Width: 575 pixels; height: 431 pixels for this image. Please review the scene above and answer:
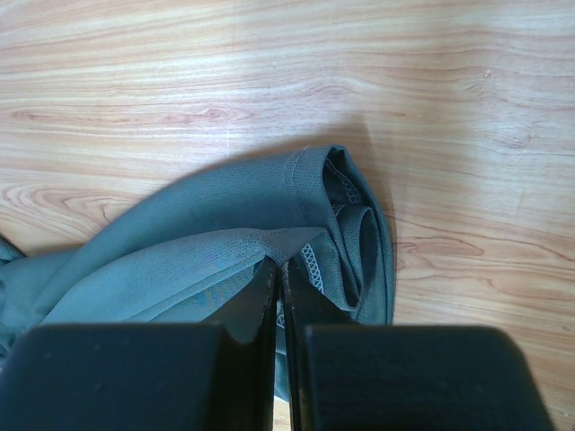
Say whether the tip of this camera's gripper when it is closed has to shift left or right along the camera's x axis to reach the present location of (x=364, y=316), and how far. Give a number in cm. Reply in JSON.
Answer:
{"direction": "right", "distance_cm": 4.4}

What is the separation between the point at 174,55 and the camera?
172 millimetres

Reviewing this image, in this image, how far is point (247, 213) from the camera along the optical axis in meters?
0.188

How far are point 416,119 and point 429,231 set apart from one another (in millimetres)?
55

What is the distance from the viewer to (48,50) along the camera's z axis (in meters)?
0.200

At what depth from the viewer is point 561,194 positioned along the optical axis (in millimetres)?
140

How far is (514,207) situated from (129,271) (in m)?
0.210

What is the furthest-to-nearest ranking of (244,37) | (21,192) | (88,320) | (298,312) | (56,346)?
1. (21,192)
2. (88,320)
3. (244,37)
4. (298,312)
5. (56,346)

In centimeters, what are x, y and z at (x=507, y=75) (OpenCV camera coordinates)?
(8.2, -5.1, 12.7)

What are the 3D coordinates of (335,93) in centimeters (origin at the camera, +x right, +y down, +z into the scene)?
(2.3, -5.3, 15.3)

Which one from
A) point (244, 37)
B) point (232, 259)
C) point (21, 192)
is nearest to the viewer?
point (244, 37)

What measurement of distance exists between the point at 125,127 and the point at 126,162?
0.081ft

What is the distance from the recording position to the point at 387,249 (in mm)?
176

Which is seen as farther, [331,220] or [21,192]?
[21,192]

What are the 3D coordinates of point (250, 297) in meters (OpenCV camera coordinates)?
(-0.009, 0.023, 0.095)

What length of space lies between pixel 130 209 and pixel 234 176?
9.1cm

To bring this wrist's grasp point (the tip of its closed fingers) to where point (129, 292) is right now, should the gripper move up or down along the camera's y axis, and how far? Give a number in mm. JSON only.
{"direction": "down", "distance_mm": 29}

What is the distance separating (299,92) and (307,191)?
0.045m

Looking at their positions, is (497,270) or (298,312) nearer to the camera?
(298,312)

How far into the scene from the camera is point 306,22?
0.143 metres

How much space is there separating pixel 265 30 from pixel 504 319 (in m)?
0.183

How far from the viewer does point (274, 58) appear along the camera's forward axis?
0.155 m

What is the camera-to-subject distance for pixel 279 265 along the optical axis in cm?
12.9

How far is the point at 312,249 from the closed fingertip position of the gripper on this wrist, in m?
0.017

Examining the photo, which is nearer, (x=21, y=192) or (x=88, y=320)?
(x=88, y=320)

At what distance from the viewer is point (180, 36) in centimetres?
16.6

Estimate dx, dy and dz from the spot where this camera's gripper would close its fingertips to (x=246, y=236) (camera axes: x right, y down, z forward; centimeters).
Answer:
(-1.7, -0.9, 2.2)
